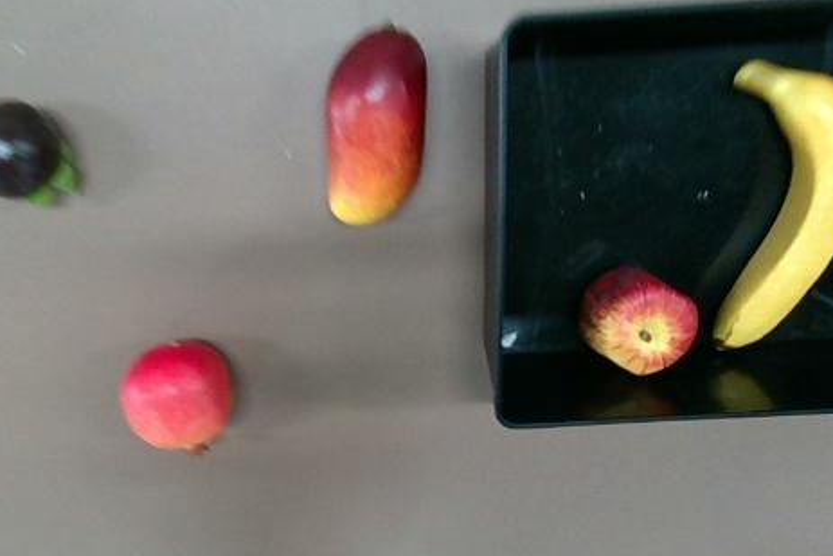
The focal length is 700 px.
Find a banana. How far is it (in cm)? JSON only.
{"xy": [821, 116], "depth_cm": 43.0}
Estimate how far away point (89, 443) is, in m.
0.567
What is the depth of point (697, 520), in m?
0.583
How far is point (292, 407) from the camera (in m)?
0.550
